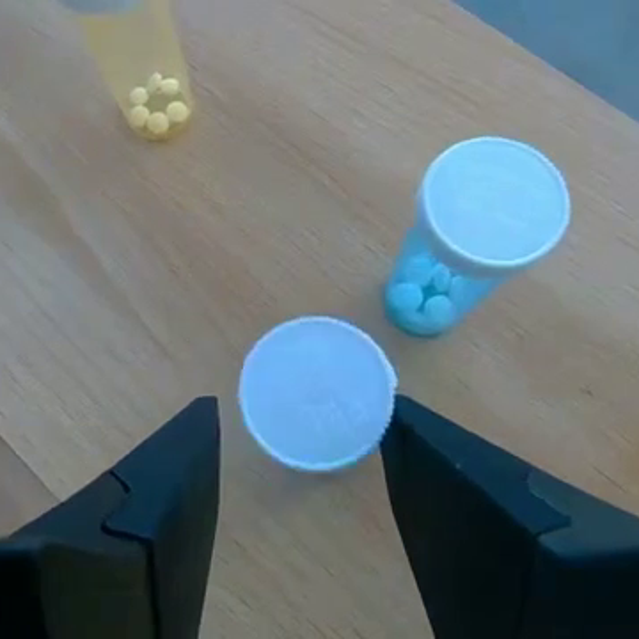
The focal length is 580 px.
A time-of-flight sensor at the camera times light round trips. Which gives the longer round trip: the white cap at <316, 378> or the pale yellow bottle at <130, 32>?
=> the pale yellow bottle
In a depth visualization where nearer surfaces are drawn brighter, which would appear darker, the pale yellow bottle at <130, 32> or the white cap at <316, 378>?
=> the pale yellow bottle
Using only one horizontal arrow key, which one, left or right, walks a crosshair from the white cap at <316, 378> onto the pale yellow bottle at <130, 32>?
=> left
